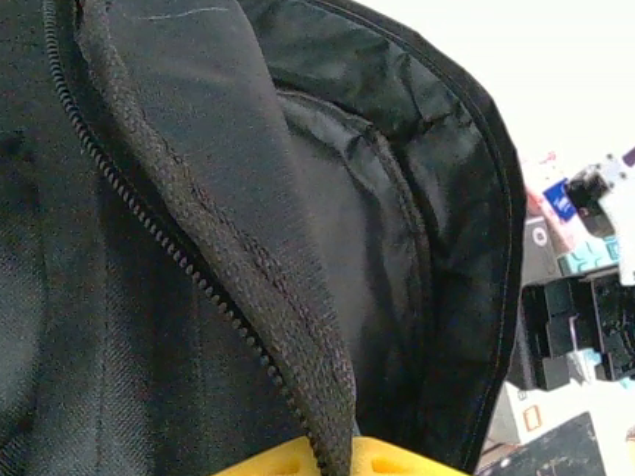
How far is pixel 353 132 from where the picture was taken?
1.067ft

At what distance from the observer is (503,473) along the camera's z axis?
1.294 ft

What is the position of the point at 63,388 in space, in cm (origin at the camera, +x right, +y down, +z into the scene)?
(-9.8, 5.8, 22.3)

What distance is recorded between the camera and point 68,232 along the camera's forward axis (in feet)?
0.821

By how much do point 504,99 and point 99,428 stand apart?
1.333 ft

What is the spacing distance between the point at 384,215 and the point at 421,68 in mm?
81

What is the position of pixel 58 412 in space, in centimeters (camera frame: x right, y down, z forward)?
(-9.9, 6.6, 21.9)

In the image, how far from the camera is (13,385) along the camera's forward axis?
0.744ft

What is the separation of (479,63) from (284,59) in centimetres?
24.1

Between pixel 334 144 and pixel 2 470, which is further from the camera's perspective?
pixel 334 144

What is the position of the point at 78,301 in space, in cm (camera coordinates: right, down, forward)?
(-9.9, 2.7, 24.0)

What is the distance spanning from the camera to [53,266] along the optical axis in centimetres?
24.6

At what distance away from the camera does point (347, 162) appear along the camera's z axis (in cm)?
32.6

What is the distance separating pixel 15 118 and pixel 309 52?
145 millimetres

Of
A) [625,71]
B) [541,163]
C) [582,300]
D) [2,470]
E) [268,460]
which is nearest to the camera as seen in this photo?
[268,460]

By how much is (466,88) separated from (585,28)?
0.345 meters

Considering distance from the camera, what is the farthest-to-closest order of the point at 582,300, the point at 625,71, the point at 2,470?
the point at 625,71 → the point at 582,300 → the point at 2,470

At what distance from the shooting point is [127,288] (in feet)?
0.806

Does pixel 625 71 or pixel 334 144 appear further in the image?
pixel 625 71

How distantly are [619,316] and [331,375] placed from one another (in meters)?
0.296

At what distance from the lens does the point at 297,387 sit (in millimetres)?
77

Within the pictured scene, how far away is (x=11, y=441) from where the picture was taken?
0.219 m
